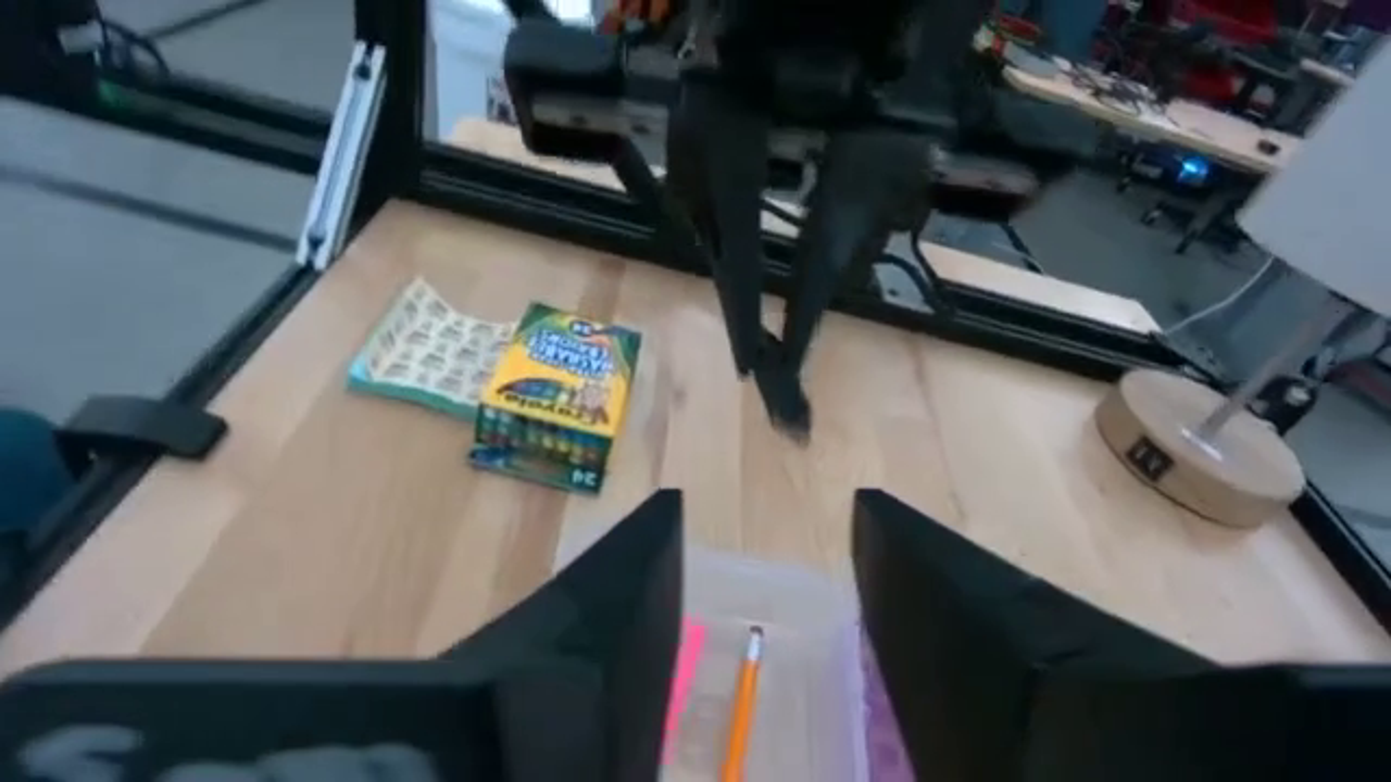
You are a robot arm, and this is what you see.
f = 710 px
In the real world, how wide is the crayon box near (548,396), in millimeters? 74 mm
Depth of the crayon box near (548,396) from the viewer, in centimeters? 37.5 cm
